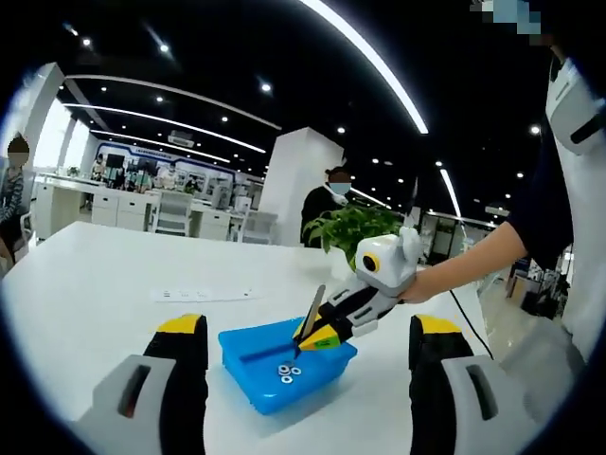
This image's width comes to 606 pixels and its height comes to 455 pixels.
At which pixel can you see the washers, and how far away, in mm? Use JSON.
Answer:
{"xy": [289, 373], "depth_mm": 229}

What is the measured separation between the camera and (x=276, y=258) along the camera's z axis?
92.0cm

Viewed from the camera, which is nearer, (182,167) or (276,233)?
(276,233)

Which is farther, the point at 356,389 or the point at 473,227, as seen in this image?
the point at 473,227

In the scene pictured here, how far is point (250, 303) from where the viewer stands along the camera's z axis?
427mm

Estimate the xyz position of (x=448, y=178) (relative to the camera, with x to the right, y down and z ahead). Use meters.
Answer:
(3.180, -1.105, 3.570)

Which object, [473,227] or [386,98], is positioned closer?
[386,98]

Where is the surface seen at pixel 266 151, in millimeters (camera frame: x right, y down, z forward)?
(-1123, -2138, 5211)

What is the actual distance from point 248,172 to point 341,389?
6.15m

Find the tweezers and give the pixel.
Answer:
[312, 307]

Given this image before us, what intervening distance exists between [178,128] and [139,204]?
3766 millimetres

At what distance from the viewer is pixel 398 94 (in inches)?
67.17

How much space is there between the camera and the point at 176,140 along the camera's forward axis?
4410mm

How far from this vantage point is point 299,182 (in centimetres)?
334.1

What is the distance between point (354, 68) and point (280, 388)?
277.7cm

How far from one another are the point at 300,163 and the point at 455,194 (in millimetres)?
4276

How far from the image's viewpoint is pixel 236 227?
2657 mm

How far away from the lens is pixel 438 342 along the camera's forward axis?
0.07m

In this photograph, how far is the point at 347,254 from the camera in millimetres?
695

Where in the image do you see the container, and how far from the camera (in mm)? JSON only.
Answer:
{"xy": [248, 354], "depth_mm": 246}
